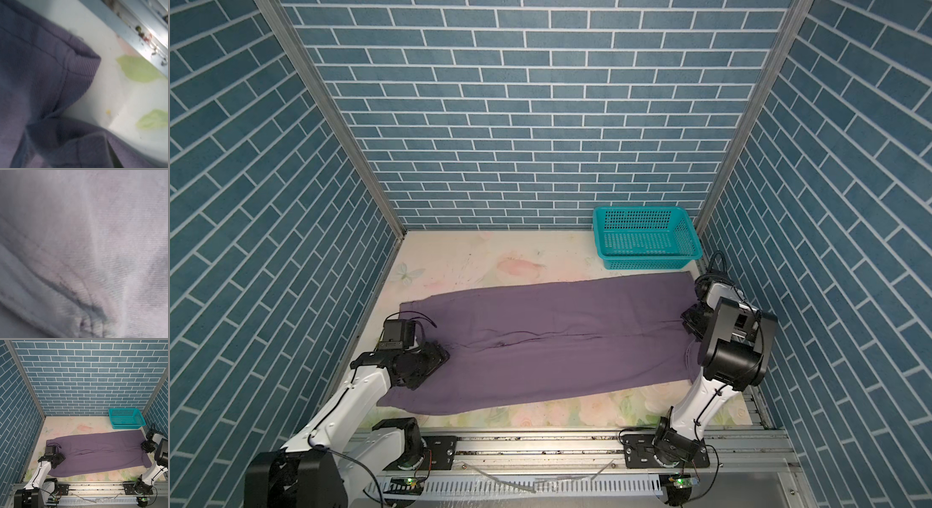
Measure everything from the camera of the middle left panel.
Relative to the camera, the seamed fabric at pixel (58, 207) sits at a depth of 0.10 metres.
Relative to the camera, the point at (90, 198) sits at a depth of 0.11 metres.
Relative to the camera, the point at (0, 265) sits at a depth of 0.08 metres.
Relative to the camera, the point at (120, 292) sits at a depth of 0.13 metres.
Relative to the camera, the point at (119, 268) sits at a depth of 0.13 metres.
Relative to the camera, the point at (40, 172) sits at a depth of 0.09 metres.
